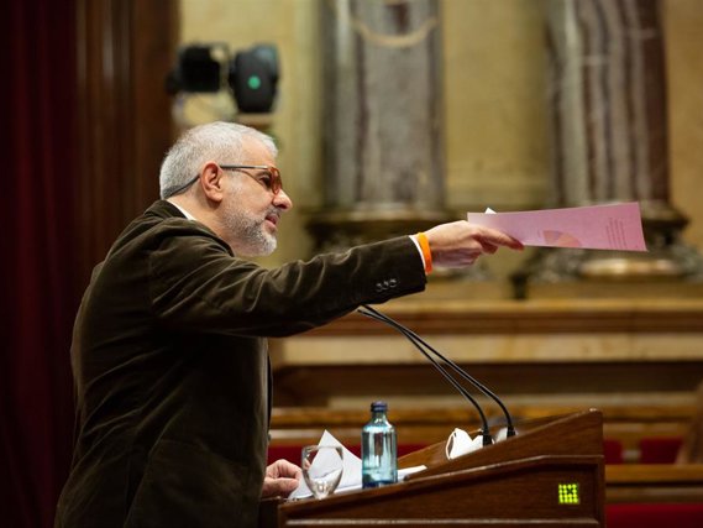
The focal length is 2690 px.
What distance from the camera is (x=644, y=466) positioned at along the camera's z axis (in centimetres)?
833

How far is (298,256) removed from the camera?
45.9 ft

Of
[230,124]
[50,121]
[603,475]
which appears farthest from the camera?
[50,121]

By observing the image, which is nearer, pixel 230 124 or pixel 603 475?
pixel 603 475

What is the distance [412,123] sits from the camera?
42.8ft

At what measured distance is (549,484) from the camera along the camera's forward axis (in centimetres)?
471

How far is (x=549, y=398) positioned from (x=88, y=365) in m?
8.00

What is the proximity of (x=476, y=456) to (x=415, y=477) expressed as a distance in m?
0.11

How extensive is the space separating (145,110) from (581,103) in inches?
85.3

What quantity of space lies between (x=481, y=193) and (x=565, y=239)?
9919 millimetres

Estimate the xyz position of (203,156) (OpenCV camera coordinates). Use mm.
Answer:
(-308, -223, 5585)

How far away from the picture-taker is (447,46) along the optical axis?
1456cm

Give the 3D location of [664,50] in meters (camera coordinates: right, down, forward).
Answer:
(1.53, -1.04, 13.15)

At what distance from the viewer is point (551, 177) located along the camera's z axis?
13.9 metres

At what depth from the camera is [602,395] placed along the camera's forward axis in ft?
42.8

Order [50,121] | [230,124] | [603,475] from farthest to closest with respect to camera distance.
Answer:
[50,121], [230,124], [603,475]

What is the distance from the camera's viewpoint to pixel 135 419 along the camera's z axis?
16.5 feet

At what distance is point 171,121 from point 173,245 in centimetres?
834

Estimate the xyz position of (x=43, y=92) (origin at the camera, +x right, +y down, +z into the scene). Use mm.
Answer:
(-1441, -805, 12612)

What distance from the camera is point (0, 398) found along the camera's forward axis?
40.3 ft

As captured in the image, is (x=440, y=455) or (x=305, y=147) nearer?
(x=440, y=455)

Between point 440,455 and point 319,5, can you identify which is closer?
point 440,455

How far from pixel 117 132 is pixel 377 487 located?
8.67 m
